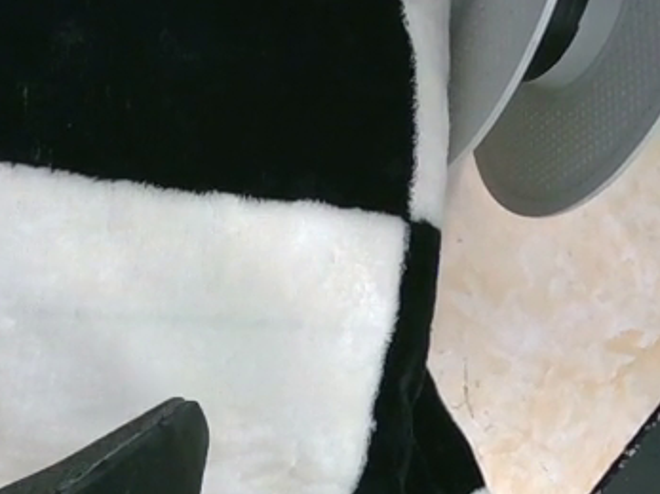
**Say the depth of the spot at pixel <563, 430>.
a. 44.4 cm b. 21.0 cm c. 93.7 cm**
a

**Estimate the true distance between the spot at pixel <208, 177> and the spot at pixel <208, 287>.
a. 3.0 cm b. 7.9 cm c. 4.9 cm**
a

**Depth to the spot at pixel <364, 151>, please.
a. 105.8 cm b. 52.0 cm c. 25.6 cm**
c

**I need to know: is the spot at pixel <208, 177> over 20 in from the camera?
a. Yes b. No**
b

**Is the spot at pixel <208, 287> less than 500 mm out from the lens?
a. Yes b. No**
a

